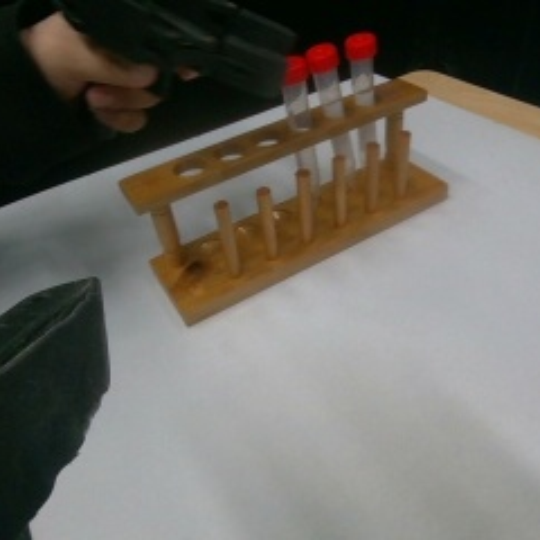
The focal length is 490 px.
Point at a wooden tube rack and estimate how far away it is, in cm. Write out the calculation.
Position in the image: (212, 271)
Edge pixels: (162, 249), (409, 150)
Size in pixels = √((409 − 162)² + (249 − 150)²) = 266 px
Physical size ≈ 19.5 cm
Depth = focal length × physical size / size in pixels = 490 × 19.5 / 266 = 35.9 cm
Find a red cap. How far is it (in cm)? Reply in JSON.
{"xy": [363, 41], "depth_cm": 33.8}
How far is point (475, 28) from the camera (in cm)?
143.2
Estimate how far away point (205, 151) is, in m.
0.335
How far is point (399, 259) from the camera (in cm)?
36.3
